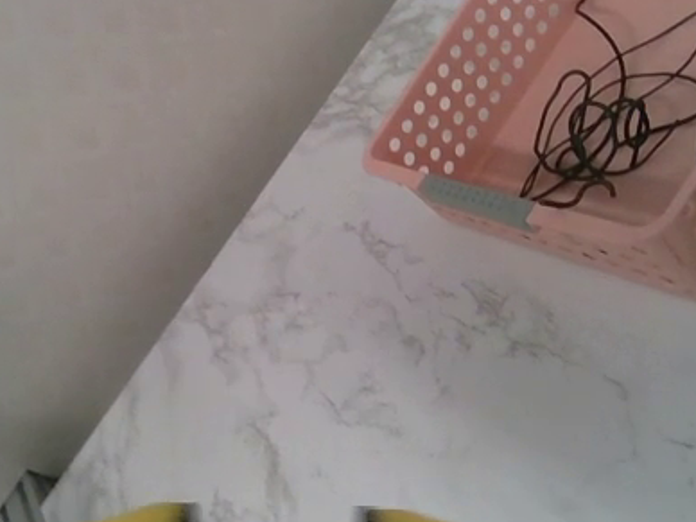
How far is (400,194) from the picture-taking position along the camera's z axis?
0.55 m

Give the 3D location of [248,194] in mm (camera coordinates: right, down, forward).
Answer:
(-106, -70, 745)

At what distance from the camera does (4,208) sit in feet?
1.98

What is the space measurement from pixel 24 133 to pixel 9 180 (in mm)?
43

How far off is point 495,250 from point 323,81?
0.37 meters

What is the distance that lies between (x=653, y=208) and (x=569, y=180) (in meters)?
0.06

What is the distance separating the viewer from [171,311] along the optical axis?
732 millimetres

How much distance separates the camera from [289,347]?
53.8cm

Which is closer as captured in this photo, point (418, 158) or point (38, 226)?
point (418, 158)

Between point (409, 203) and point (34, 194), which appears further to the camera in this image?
point (34, 194)

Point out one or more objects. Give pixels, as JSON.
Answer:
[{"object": "coiled cable", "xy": [607, 119]}]

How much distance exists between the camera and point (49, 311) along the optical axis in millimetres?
653

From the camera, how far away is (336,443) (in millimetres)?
460

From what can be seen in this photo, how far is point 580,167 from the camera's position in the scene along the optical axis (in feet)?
1.45

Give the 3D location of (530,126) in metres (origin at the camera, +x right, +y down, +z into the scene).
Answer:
(0.122, -0.091, 0.493)

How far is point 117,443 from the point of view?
620mm

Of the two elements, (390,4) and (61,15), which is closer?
(61,15)

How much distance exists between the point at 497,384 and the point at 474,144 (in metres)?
0.18
